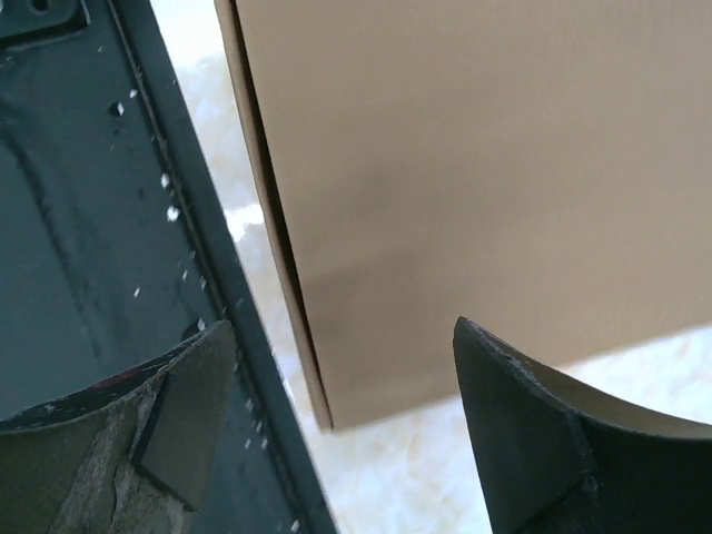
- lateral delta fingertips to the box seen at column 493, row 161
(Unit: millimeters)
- right: 64 mm
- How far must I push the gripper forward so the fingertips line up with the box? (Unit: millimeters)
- 77 mm
